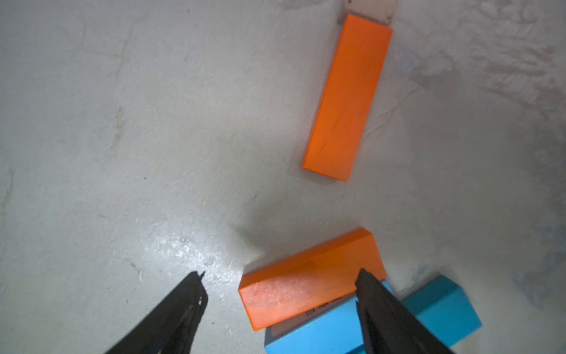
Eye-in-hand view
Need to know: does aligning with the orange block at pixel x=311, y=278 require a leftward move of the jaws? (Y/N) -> N
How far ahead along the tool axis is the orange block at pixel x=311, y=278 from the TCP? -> ~22 millimetres
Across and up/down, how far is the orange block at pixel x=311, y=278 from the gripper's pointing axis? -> 19 millimetres to the right, then 21 millimetres down
